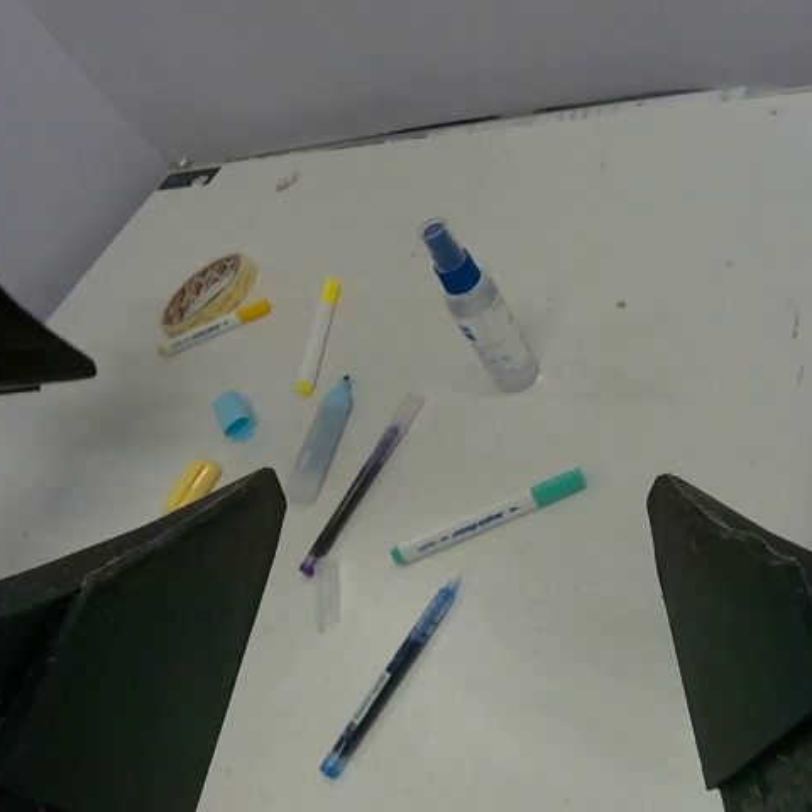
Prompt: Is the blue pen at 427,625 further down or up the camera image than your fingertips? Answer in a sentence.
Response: In the camera image, the blue pen at 427,625 appears further down.

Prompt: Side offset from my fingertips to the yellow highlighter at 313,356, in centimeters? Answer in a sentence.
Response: Taken left-right from the claw, the yellow highlighter at 313,356 is located 14.1 centimeters to the left.

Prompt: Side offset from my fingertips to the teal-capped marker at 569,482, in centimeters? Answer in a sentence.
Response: Taken left-right from the claw, the teal-capped marker at 569,482 is located 4.9 centimeters to the right.

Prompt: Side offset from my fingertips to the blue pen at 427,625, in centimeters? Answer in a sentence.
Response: Taken left-right from the claw, the blue pen at 427,625 is located 3.0 centimeters to the left.

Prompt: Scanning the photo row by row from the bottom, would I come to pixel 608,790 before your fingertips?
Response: Yes.

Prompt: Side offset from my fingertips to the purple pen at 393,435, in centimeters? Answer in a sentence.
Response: Taken left-right from the claw, the purple pen at 393,435 is located 6.3 centimeters to the left.

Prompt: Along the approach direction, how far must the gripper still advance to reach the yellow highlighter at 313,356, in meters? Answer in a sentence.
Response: The gripper's remaining advance to be level with the yellow highlighter at 313,356 is 0.294 meters.

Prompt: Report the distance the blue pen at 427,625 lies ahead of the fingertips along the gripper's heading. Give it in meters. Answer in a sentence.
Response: The fingertips would draw even with the blue pen at 427,625 after a forward move of 0.059 meters.

